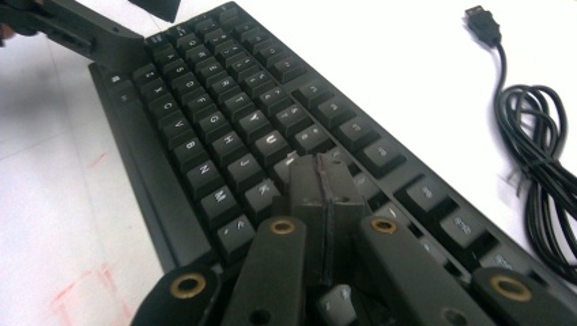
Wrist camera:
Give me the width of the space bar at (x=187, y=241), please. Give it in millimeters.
about 16mm
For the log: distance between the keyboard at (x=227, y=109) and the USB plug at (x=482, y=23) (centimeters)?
about 20.3cm
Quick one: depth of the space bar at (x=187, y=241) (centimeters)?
about 13.1cm
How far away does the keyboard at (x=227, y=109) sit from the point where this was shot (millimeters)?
about 173mm
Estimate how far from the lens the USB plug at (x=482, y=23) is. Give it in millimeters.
about 222mm
